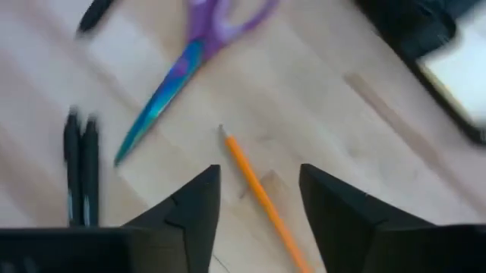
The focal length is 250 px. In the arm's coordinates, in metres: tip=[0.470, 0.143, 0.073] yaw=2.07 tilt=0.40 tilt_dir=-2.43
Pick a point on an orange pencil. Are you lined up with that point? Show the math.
Orange pencil: pixel (261, 199)
Where the gripper would land: (265, 163)
Offset right in the picture ~ -0.003 m
Offset up in the picture ~ -0.027 m
Picture right, in the arm's axes = (cos(yaw), sin(yaw)) = (cos(2.07), sin(2.07)) = (-0.479, 0.878)
Picture up, in the arm's axes = (-sin(yaw), cos(yaw)) = (-0.878, -0.479)
Move = offset right * picture right + offset up * picture up = -0.003 * (-0.479, 0.878) + (-0.027) * (-0.878, -0.479) = (0.025, 0.010) m
New position = tip + move = (0.470, 0.143) + (0.025, 0.010) = (0.495, 0.153) m
Distance to move = sqrt(0.025**2 + 0.010**2) = 0.027 m
Lined up (within 0.02 m)? 0.027 >= 0.02, so no
